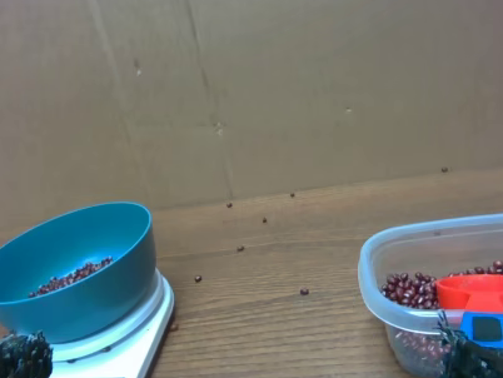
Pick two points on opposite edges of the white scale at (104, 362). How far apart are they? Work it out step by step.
True span ≈ 7.3 cm
Edges: (67, 342), (146, 374)
Span in the image = √((146 − 67)² + (374 − 342)²) = 85 px
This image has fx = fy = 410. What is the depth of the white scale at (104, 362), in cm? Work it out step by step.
Distance = focal length × true span ÷ span in the image = 410 × 7.3 ÷ 85 = 35.2 cm
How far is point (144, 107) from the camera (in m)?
0.615
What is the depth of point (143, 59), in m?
0.583
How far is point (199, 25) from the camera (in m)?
0.549
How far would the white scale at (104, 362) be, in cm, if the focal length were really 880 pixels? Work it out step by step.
Distance = focal length × true span ÷ span in the image = 880 × 7.3 ÷ 85 = 75.6 cm
